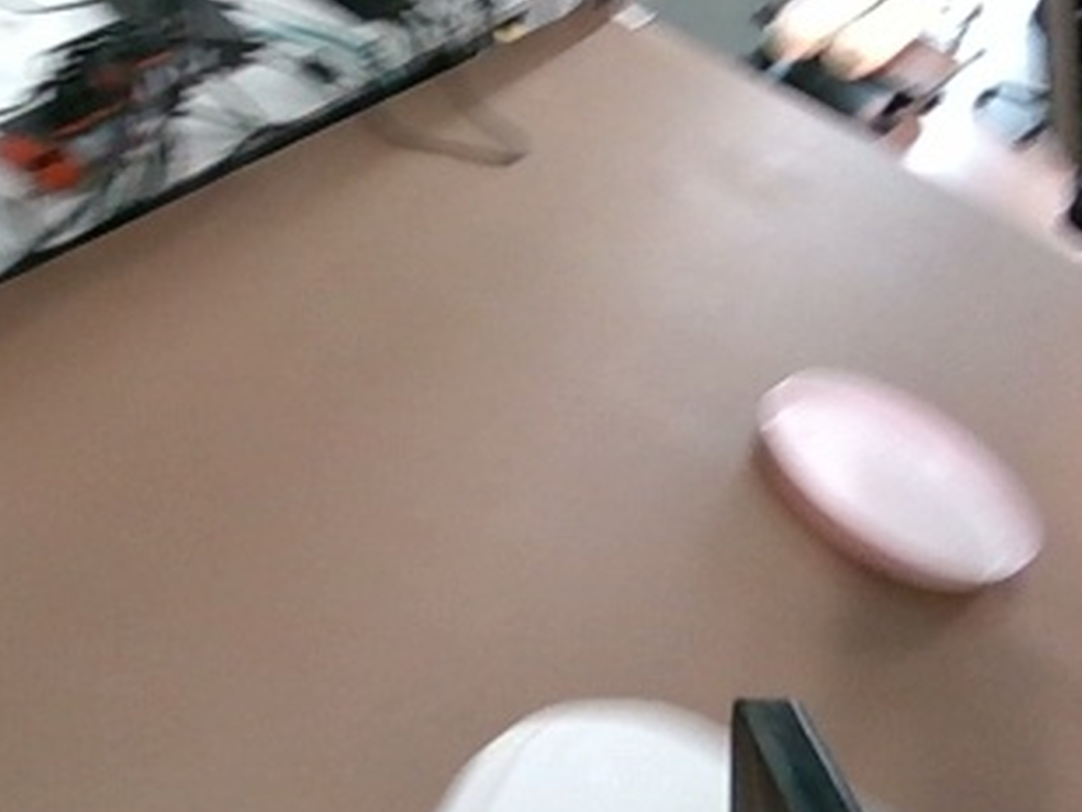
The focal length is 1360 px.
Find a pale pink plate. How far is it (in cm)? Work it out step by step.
Position in the image: (877, 467)
Edge pixels: (776, 388), (1011, 576)
Size in pixels = √((1011 − 776)² + (576 − 388)²) = 301 px
True size ≈ 18.0 cm
Depth = focal length × true size ÷ size in pixels = 1360 × 18.0 ÷ 301 = 81.3 cm
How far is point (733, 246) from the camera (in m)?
1.127
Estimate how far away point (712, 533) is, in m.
0.769
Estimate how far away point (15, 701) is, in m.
0.511
